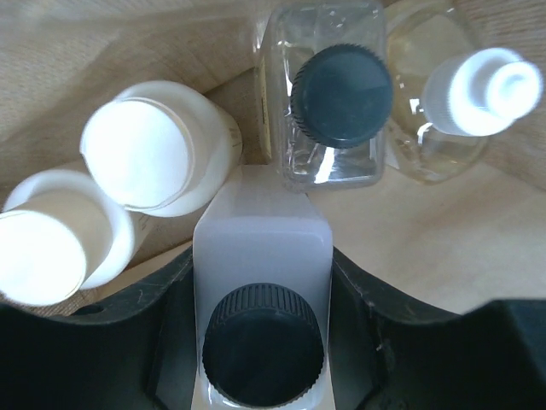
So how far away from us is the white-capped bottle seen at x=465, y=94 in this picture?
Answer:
Around 117 mm.
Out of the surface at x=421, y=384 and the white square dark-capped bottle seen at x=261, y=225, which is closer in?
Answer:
The surface at x=421, y=384.
